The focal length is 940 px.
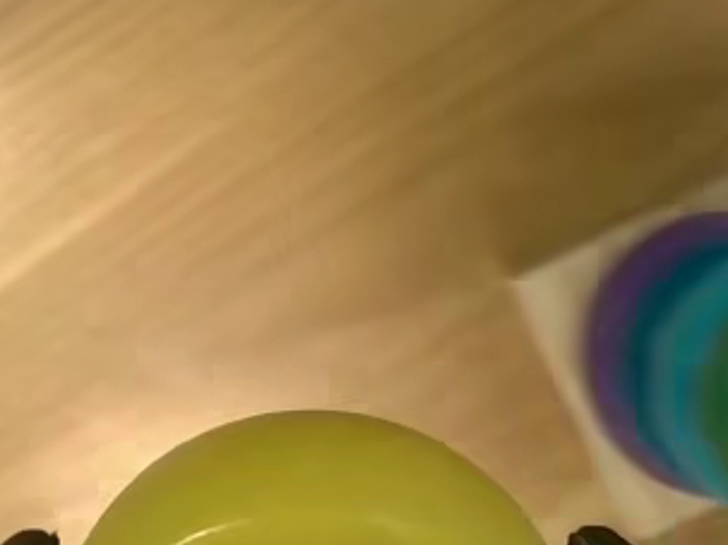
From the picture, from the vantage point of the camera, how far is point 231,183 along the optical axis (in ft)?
0.94

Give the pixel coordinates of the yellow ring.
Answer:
(315, 517)

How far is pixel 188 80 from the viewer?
28.4cm

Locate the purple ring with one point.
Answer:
(621, 349)

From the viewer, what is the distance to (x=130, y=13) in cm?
28.2

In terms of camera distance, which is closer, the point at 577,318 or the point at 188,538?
the point at 188,538

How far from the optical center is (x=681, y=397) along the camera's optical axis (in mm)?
216

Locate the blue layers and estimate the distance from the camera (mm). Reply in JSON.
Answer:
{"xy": [681, 373], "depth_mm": 217}

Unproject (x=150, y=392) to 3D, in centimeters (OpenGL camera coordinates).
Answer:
(-6.6, -3.7, -28.9)

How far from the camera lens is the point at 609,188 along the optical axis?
0.952ft

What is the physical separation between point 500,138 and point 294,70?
2.60 inches

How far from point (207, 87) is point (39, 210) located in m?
0.07

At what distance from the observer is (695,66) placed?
28.9 cm

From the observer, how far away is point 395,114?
0.941ft

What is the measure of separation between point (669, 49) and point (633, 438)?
118mm

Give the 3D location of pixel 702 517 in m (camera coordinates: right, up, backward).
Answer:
(0.103, -0.075, -0.297)

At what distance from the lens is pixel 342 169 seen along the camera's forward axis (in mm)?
287

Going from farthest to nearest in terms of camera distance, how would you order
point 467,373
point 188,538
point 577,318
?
1. point 467,373
2. point 577,318
3. point 188,538

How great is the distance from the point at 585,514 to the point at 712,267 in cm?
10.3

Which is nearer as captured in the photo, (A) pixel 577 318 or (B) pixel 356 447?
(B) pixel 356 447
